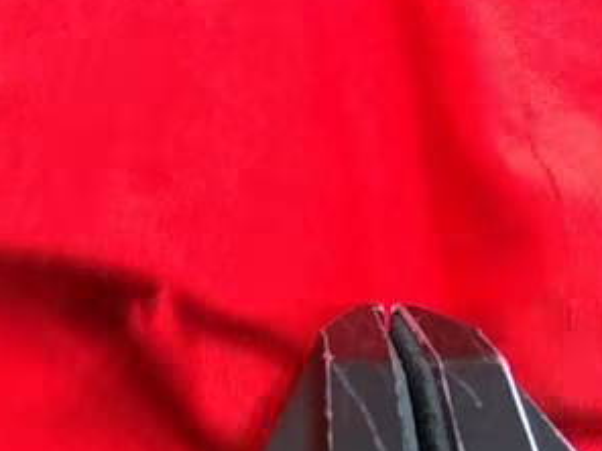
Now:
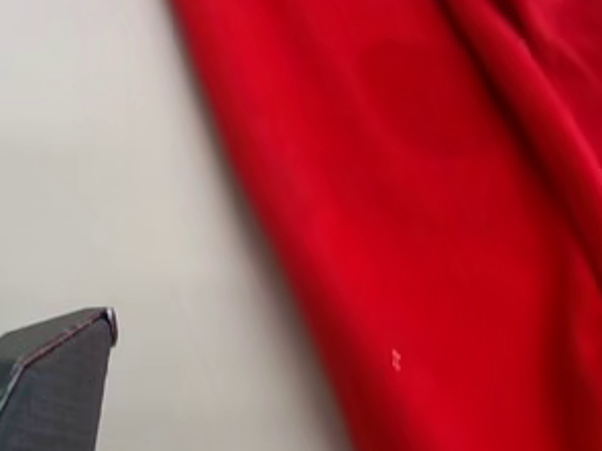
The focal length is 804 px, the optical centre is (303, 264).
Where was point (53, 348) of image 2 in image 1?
on the gripper
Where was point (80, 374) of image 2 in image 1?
on the gripper
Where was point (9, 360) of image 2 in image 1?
on the gripper
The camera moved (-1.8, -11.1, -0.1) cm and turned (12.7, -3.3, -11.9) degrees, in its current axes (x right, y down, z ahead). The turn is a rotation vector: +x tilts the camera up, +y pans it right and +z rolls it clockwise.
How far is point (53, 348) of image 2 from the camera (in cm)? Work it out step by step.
Match in image 1: it moves with the camera, so can't triangulate
Estimated depth ≈ 8.1 cm
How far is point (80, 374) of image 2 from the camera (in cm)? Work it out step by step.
Match in image 1: it moves with the camera, so can't triangulate
Estimated depth ≈ 8.8 cm
